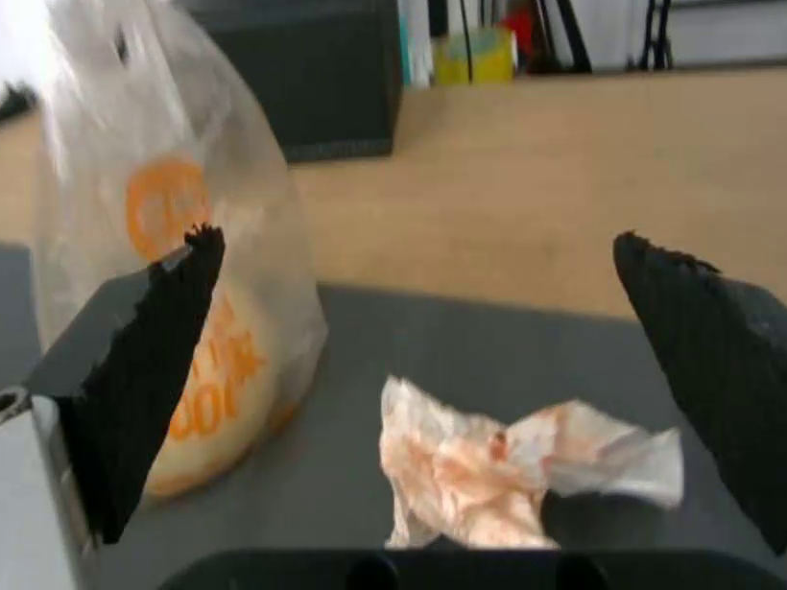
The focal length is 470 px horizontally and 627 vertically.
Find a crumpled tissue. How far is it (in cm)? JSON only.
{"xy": [512, 464], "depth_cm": 14.8}
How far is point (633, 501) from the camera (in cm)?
16.5
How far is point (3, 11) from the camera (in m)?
0.58
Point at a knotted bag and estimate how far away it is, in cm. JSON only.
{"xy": [254, 269], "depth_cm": 18.1}
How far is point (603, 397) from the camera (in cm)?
19.5
